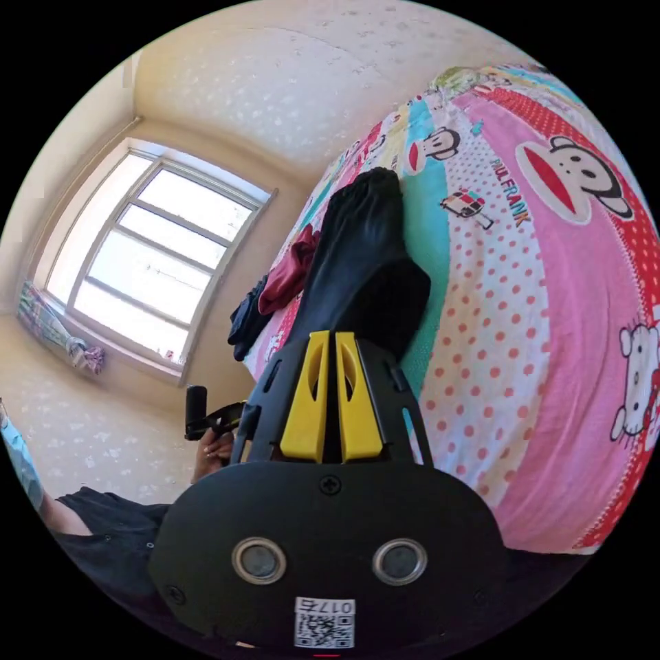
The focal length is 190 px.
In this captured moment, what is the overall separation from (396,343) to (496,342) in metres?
0.101

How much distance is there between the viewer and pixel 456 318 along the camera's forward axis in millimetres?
173

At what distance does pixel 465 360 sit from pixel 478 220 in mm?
189

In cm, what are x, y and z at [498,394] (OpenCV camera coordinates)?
(13.0, 4.5, 11.3)

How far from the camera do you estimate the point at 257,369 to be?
1.920 feet

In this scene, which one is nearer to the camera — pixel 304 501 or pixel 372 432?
pixel 304 501

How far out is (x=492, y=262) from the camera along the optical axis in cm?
15.5

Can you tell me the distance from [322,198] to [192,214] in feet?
4.742

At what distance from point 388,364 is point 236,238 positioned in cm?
196.8

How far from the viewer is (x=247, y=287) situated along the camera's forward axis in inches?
60.49

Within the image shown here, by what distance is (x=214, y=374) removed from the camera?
1431mm

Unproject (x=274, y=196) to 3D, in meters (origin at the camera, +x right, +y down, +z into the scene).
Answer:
(-0.540, -1.338, 1.536)

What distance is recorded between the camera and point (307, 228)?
657 millimetres

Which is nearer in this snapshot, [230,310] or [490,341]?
[490,341]

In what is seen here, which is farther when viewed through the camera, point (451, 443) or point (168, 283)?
point (168, 283)

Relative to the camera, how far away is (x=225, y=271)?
1431 millimetres

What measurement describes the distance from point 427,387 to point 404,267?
0.404 ft

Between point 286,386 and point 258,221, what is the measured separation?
189.2 centimetres

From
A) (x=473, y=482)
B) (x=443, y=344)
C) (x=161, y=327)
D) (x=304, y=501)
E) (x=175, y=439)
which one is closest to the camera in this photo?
(x=304, y=501)

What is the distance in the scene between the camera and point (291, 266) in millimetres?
567

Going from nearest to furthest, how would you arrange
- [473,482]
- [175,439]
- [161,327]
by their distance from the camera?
1. [473,482]
2. [175,439]
3. [161,327]

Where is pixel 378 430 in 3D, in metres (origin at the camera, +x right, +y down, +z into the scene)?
(0.017, 0.034, 0.065)

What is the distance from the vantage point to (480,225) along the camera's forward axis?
177 mm
